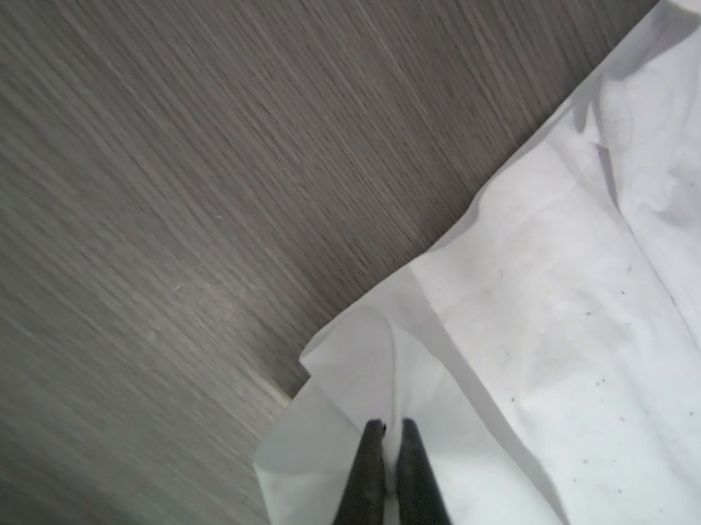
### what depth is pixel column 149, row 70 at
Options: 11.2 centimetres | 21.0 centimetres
11.2 centimetres

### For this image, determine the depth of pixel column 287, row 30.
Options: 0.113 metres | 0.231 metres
0.113 metres

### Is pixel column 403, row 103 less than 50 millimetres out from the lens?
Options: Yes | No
No

